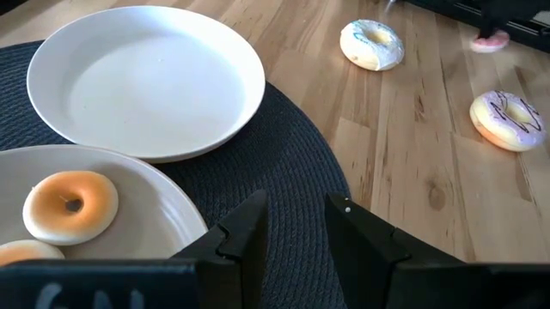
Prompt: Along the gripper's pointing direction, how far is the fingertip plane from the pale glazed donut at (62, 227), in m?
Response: I'd say 0.042 m.

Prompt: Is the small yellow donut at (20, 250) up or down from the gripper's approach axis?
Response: Shift down.

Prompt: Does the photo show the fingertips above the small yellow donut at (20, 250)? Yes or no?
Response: Yes.

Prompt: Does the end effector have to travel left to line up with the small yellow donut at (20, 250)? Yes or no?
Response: yes

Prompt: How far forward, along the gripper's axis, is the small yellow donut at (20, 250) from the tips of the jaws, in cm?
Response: Around 2.9 cm to go.

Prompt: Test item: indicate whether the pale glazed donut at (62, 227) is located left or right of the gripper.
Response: Left, that's it.

